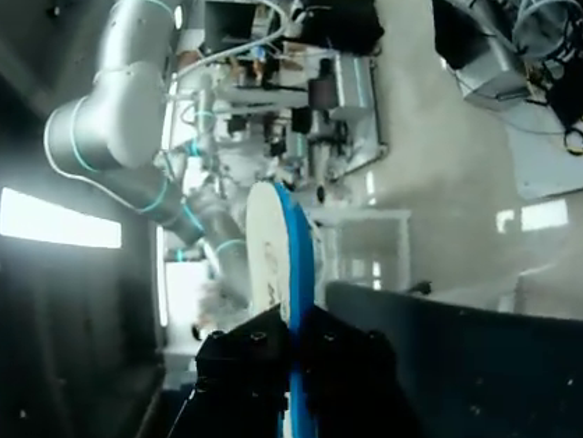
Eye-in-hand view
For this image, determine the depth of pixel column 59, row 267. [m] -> 2.476 metres
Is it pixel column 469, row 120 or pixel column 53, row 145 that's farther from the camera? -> Pixel column 469, row 120
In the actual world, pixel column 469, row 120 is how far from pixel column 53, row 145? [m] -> 1.357 metres
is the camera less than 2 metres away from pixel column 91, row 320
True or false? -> False
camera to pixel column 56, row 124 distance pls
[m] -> 0.309 metres
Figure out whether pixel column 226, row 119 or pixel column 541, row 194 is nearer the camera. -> Pixel column 541, row 194
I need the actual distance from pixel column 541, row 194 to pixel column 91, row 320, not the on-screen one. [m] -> 4.418 metres
